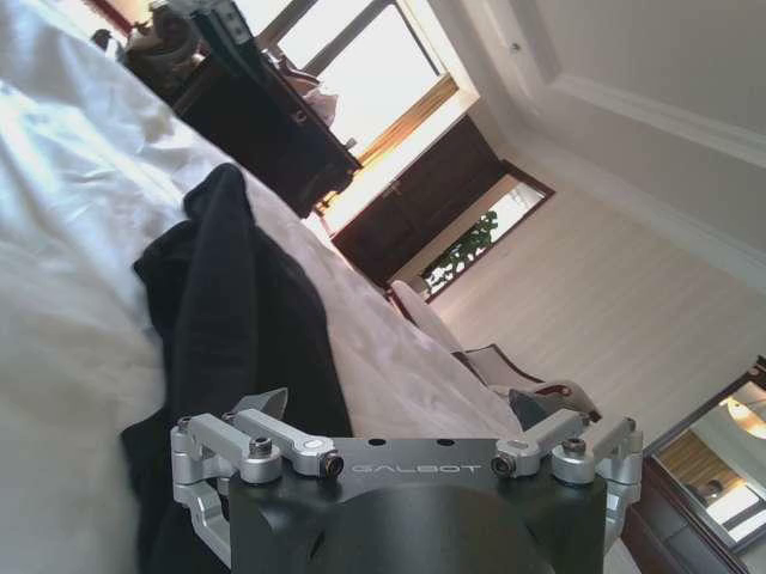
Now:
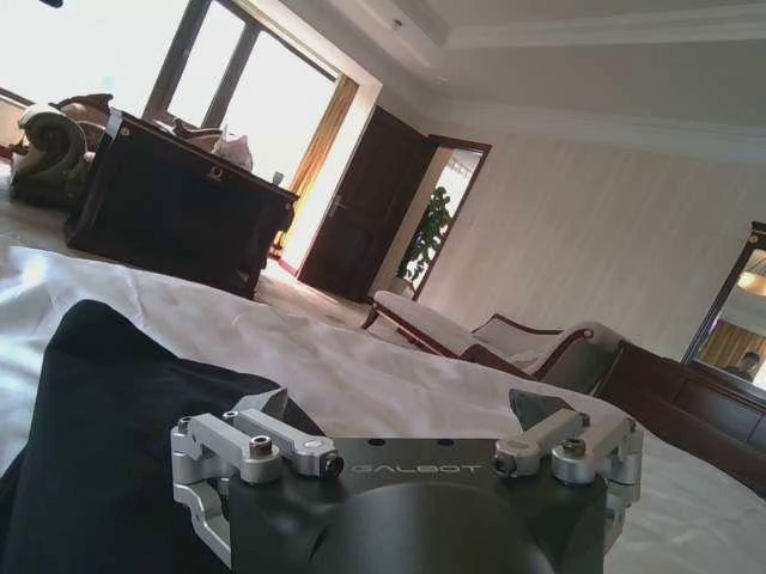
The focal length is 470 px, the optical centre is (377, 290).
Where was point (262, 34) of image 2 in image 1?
[390, 7]
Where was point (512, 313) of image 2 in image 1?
[510, 349]
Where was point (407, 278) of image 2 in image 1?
[429, 281]
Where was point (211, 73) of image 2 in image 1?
[330, 26]
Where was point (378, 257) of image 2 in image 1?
[411, 251]
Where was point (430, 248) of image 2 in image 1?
[461, 262]
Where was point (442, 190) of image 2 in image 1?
[493, 215]
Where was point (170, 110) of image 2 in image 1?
[280, 45]
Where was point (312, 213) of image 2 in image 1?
[368, 187]
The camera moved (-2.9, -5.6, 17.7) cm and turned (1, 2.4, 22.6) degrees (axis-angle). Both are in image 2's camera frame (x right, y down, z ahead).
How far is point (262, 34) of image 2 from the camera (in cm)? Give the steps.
In image 1: (390, 7)
Lens distortion: small
Without the rotation = (390, 7) rotated by (-1, -2.4, -22.6) degrees = (263, 37)
Parallax in y = 37 - 34 = 3 px, too small to triangulate
Estimated depth ≈ 437.5 cm
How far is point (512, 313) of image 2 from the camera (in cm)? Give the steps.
In image 1: (510, 349)
Lens distortion: small
Without the rotation = (510, 349) rotated by (-1, -2.4, -22.6) degrees = (503, 305)
Parallax in x = 503 - 512 = -9 px, too small to triangulate
Estimated depth ≈ 397.7 cm
